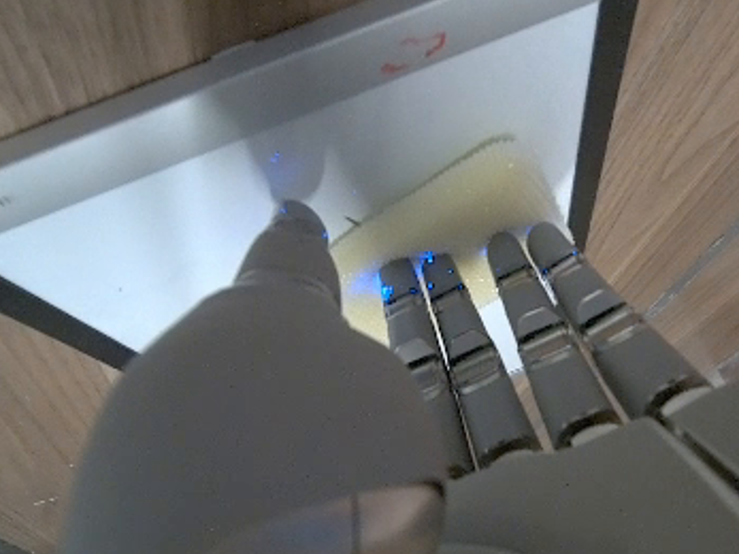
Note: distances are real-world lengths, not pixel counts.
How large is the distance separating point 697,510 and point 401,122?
0.413ft

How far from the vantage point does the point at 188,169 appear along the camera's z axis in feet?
0.488

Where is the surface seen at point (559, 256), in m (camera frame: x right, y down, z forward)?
(0.053, -0.005, 0.126)

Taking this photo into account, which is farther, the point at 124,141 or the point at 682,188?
the point at 682,188

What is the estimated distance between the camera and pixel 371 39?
0.130 metres

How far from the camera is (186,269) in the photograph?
0.592ft

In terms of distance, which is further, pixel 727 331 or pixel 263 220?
pixel 727 331

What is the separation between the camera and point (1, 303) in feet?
0.572

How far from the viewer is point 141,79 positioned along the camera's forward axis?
13.3cm

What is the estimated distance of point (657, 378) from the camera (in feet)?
0.260

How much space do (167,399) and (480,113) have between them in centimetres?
13.1

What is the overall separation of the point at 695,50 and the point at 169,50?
168 millimetres

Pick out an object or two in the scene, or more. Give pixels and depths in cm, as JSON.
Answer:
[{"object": "sponge", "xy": [454, 199], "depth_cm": 15.1}]

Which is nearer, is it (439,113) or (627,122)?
(439,113)

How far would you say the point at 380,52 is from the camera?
0.133 meters

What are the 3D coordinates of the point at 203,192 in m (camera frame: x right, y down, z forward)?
(-0.048, -0.022, 0.157)

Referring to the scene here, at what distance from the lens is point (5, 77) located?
0.415 feet

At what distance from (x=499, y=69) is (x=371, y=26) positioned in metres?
0.041
